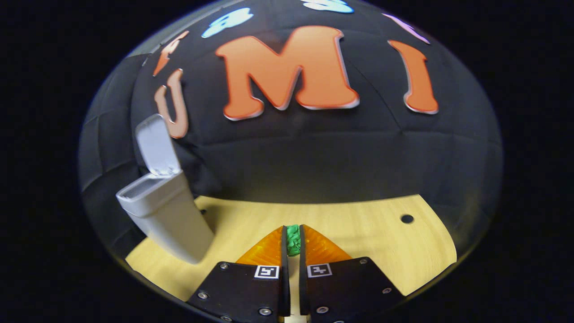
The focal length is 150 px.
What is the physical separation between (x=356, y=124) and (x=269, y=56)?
0.34 meters

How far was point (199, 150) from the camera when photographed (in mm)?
485

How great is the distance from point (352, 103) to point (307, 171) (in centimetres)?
28.3

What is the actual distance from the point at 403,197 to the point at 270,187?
57.7 cm

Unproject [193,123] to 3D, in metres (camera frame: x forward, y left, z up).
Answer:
(0.431, 0.353, 0.176)

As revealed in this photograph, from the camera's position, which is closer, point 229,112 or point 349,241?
point 349,241

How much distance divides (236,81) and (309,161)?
14.68 inches

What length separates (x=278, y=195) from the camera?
55.7cm

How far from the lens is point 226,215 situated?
1.754ft

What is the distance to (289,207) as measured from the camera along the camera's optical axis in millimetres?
552

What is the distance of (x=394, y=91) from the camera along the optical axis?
295mm

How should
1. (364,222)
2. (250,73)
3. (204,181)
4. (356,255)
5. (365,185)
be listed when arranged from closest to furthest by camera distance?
(356,255)
(250,73)
(364,222)
(365,185)
(204,181)

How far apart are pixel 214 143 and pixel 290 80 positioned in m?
0.35

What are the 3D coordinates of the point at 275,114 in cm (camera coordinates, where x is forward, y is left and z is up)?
(39.4, 3.6, 16.9)

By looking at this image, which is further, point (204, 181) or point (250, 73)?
point (204, 181)

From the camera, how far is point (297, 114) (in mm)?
385

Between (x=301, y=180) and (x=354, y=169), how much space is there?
189mm

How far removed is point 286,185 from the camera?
523 millimetres

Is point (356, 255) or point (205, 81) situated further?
point (205, 81)

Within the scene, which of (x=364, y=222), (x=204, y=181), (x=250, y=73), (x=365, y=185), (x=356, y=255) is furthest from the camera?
(x=204, y=181)

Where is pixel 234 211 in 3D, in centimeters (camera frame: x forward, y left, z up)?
(55.8, 22.7, -22.4)

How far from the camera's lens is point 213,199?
25.53 inches

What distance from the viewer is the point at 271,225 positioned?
46.3cm
